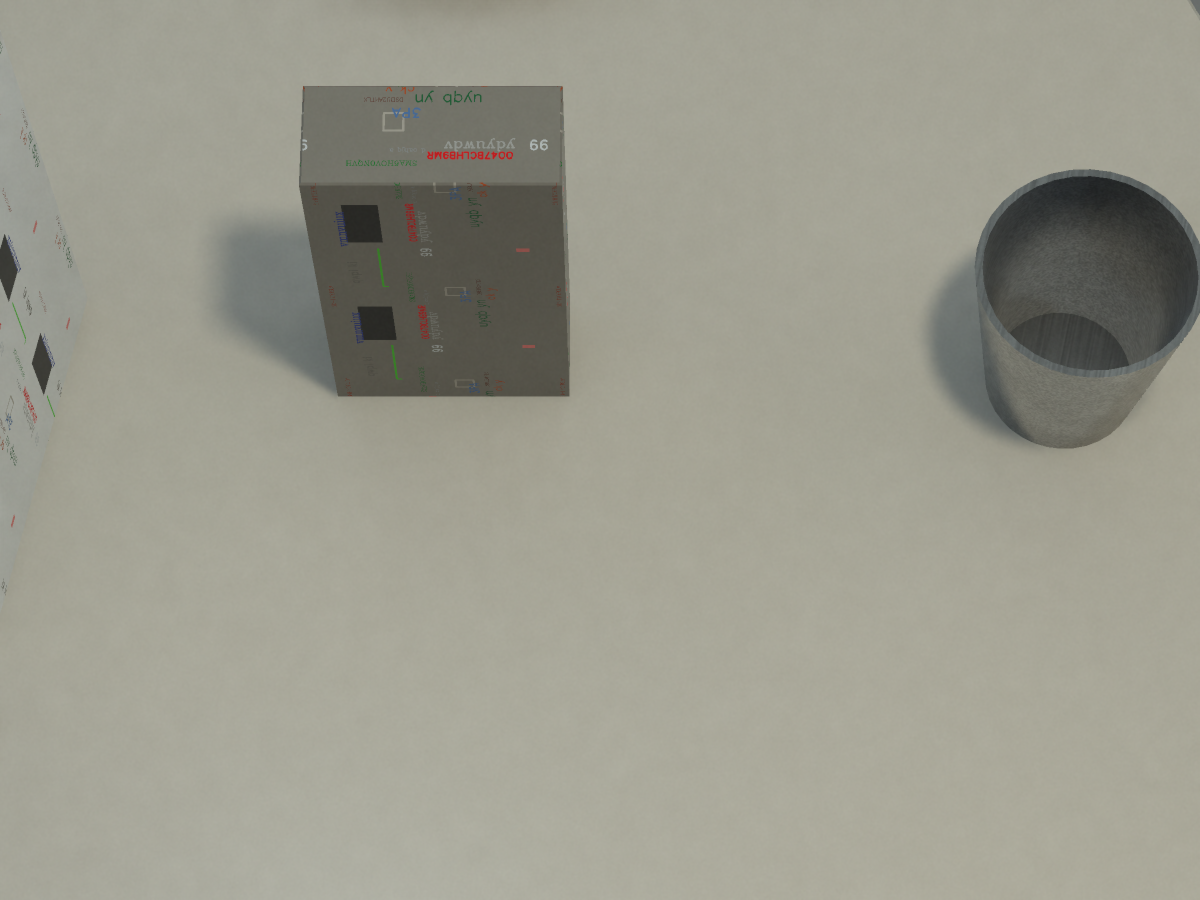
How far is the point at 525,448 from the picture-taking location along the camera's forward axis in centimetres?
143.5

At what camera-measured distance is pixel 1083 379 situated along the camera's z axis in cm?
134.0

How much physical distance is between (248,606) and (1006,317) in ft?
1.063

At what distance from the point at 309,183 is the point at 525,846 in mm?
277

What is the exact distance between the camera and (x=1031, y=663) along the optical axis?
55.04 inches

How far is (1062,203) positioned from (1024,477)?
116 millimetres

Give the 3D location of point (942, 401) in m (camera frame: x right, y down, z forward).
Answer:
(0.138, -0.020, 1.442)

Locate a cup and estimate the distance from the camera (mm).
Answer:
(1081, 302), 1443 mm

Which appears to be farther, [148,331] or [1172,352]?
[148,331]

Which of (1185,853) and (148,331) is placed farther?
(148,331)

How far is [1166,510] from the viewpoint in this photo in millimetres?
1423

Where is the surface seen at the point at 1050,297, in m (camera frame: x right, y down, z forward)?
(0.182, -0.062, 1.442)

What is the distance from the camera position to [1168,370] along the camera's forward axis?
144.6cm

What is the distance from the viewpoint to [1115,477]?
1428 mm

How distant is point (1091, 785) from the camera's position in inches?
54.27

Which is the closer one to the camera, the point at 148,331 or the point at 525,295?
the point at 525,295

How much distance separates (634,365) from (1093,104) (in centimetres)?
22.6

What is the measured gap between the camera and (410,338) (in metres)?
1.391
